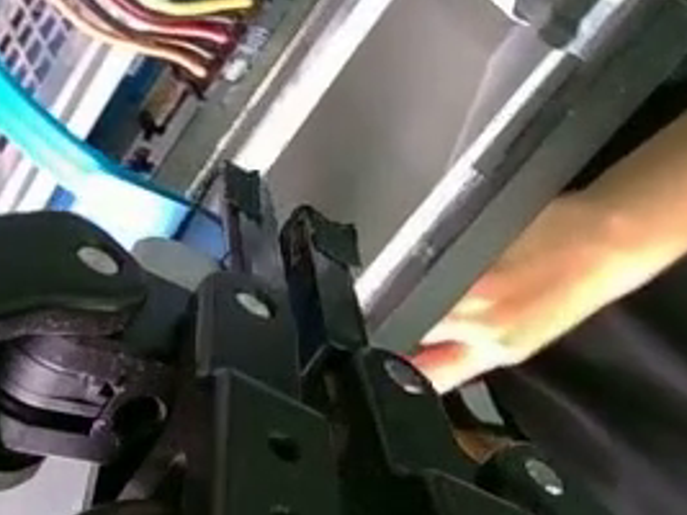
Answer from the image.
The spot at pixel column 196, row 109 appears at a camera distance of 20.2 centimeters.
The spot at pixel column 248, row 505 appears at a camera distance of 8.0 centimeters.
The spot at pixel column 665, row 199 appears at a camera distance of 58.4 centimeters.
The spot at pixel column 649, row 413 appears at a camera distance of 74.8 centimeters.
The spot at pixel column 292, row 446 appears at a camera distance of 9.2 centimeters.
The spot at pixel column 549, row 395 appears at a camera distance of 81.3 centimeters.
